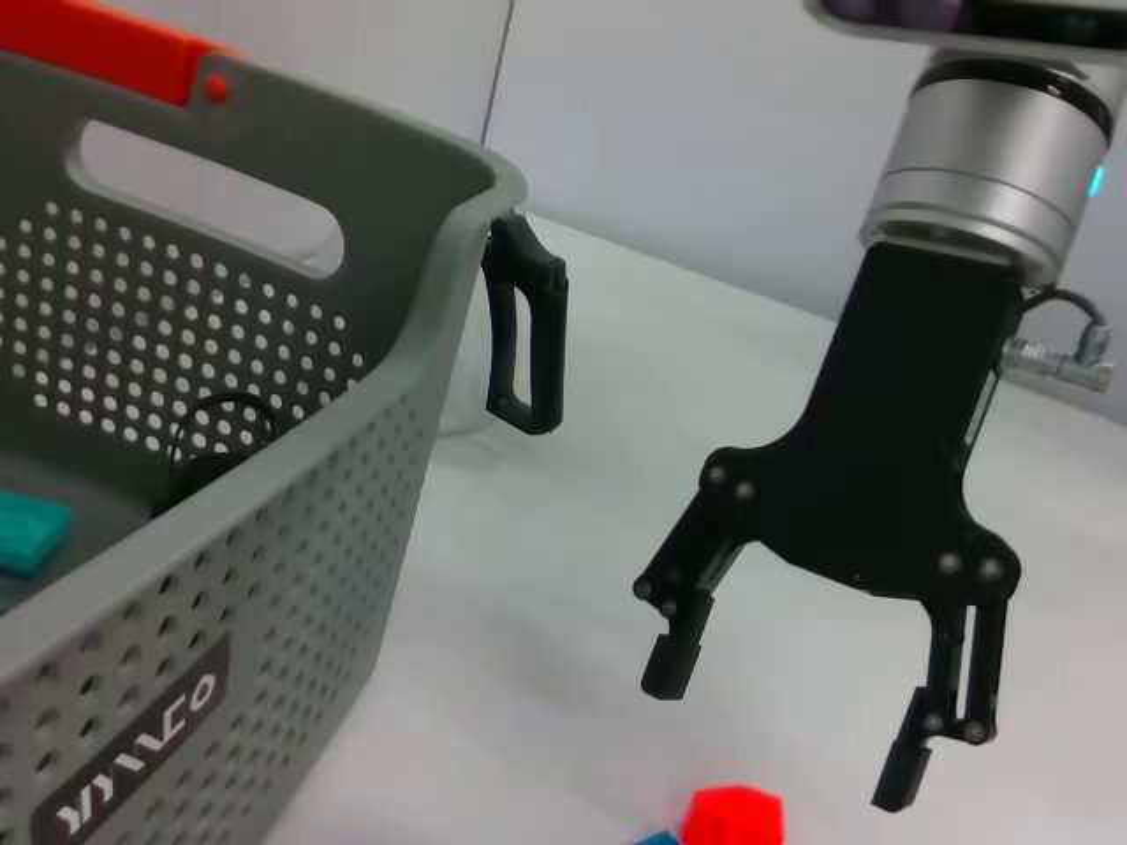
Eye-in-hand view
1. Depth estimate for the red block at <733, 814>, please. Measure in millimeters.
About 367mm.
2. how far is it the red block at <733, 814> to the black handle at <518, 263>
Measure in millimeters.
About 274mm.
